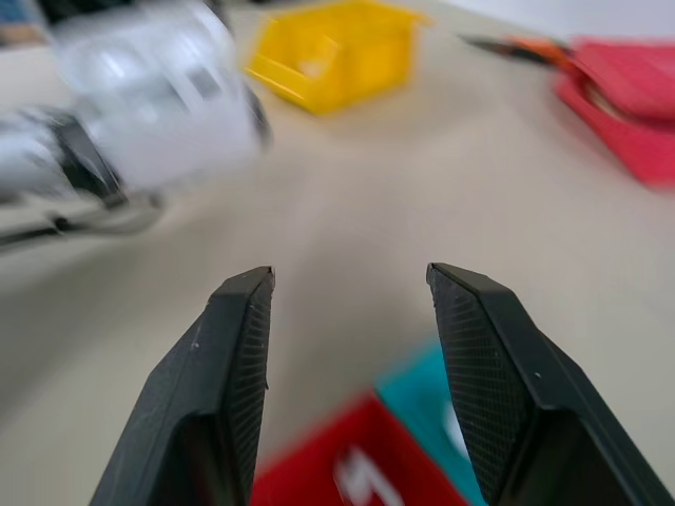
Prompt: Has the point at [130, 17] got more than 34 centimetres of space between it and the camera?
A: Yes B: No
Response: B

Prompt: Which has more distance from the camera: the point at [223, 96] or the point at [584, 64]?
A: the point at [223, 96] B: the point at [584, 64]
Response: B

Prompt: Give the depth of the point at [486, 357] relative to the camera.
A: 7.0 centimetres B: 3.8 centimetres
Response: A

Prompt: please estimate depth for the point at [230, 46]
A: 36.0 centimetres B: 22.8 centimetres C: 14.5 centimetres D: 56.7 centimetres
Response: C

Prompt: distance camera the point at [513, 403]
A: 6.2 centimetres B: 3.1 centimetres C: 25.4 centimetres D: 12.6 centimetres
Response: A

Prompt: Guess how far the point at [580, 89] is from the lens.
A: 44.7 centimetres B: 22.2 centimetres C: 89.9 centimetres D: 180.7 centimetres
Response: A

